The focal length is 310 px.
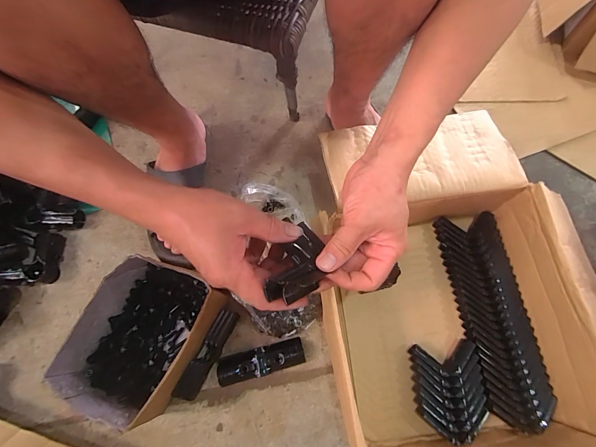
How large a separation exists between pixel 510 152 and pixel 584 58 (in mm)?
371

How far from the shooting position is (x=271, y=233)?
0.296 metres

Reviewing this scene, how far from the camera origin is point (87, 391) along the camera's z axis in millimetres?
434

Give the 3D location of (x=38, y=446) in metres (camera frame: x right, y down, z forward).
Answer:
(-0.353, 0.303, 0.435)

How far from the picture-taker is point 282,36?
0.417 metres

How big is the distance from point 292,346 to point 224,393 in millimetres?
126

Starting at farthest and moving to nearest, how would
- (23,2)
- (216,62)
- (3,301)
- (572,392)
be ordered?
(216,62) → (3,301) → (572,392) → (23,2)

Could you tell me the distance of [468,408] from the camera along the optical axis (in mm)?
411

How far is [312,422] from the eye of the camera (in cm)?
45.4

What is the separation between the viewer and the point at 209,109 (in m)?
0.634

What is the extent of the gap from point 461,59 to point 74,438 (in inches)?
27.70

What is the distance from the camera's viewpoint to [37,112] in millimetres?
265

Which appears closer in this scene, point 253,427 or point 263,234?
point 263,234

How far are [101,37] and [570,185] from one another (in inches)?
28.43

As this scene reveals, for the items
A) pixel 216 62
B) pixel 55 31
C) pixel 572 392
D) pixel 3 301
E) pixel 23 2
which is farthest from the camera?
pixel 216 62

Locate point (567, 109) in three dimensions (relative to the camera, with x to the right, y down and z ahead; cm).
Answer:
(52.2, -22.1, 57.4)

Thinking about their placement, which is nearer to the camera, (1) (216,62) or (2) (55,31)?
(2) (55,31)

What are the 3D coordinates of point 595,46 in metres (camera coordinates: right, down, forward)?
(0.559, -0.333, 0.553)

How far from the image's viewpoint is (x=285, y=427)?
455 mm

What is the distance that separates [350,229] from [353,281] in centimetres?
5.2

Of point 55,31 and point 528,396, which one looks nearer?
point 55,31

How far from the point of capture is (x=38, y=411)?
0.489m

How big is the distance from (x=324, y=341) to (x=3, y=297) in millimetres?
529
